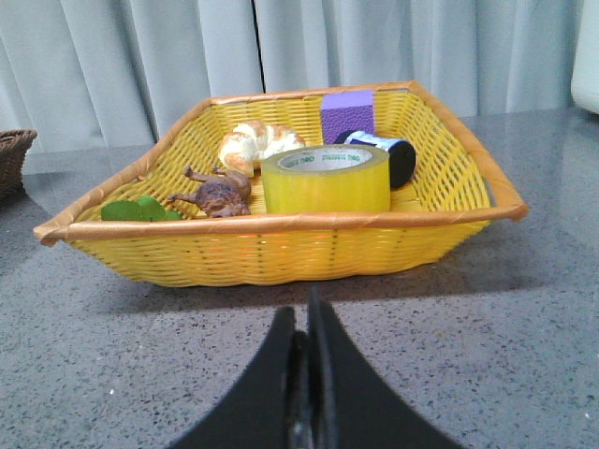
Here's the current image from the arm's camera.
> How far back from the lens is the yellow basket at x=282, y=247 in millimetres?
~277 millimeters
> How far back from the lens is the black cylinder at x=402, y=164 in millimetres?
~445 millimeters
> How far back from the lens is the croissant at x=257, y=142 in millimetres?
~518 millimeters
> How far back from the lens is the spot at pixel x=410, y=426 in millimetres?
~65 millimeters
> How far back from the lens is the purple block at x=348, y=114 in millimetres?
~521 millimeters
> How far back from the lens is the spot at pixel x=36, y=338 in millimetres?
~294 millimeters
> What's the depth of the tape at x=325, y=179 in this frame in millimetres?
~349 millimeters
